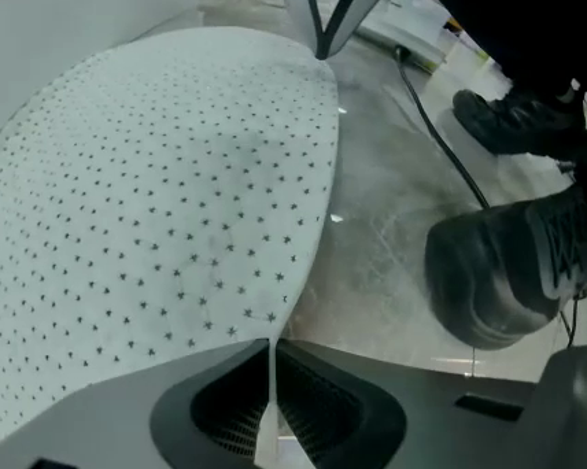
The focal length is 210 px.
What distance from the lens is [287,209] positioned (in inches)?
5.73

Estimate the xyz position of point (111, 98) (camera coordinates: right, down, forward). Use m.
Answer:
(-0.187, -0.147, 0.148)

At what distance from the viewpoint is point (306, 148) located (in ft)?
0.535

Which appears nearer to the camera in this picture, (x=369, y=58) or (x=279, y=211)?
(x=279, y=211)

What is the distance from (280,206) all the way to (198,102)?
0.428 feet

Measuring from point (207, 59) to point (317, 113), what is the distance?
5.90 inches

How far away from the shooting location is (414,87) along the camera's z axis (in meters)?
0.297

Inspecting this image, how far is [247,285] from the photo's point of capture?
0.414 ft

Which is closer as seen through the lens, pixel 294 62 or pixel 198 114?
pixel 198 114

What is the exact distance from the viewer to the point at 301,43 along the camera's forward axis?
0.270 m

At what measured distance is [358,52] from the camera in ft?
1.002

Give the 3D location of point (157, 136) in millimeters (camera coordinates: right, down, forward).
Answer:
(-112, -83, 142)

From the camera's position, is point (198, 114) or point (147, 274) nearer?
point (147, 274)

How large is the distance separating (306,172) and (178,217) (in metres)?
0.099

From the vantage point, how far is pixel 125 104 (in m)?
0.147

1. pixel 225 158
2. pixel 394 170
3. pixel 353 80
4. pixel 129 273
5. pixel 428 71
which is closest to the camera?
pixel 129 273

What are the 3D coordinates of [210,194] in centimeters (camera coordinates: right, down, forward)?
(-5.8, -2.9, 13.8)

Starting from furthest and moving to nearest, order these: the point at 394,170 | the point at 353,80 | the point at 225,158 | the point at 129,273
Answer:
the point at 353,80 → the point at 394,170 → the point at 225,158 → the point at 129,273

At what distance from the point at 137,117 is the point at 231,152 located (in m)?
0.103

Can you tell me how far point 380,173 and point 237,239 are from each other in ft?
0.518

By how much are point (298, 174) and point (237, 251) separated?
7.3 centimetres

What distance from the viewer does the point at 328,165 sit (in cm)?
16.1

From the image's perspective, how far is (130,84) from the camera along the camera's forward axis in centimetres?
15.7
